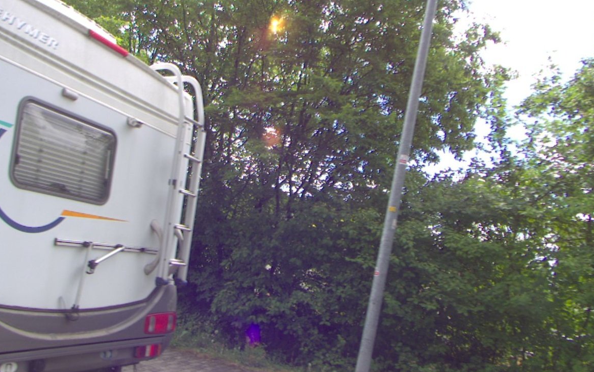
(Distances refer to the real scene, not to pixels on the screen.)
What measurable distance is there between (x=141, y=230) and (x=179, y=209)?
48 cm

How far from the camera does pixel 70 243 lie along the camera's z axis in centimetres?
317

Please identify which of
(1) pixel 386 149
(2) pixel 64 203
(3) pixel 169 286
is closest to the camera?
(2) pixel 64 203

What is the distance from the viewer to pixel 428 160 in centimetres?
1150

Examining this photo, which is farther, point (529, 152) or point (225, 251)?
point (225, 251)

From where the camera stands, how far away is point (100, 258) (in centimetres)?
344

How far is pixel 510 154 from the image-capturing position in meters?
6.96

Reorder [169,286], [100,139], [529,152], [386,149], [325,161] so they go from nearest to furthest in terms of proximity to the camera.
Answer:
[100,139], [169,286], [529,152], [325,161], [386,149]

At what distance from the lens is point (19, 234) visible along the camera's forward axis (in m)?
2.86

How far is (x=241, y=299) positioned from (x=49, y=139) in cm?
552

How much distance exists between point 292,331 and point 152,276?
3.91 metres

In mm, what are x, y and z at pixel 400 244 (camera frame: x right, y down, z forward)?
(1425, 793, 7143)

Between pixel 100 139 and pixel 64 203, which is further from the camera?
pixel 100 139

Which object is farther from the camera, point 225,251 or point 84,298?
point 225,251

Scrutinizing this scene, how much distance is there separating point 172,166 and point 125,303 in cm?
116

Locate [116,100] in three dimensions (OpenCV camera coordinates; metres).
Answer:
(-1.29, -0.58, 3.56)

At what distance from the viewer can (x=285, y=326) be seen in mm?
8558

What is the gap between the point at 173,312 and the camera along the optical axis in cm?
408

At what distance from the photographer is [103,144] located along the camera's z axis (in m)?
3.54

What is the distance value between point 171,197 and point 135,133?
548 millimetres

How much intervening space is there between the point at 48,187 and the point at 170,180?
1167 mm

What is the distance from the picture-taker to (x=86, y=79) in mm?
3286

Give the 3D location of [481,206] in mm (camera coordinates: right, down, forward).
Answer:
(2497, 288, 7215)
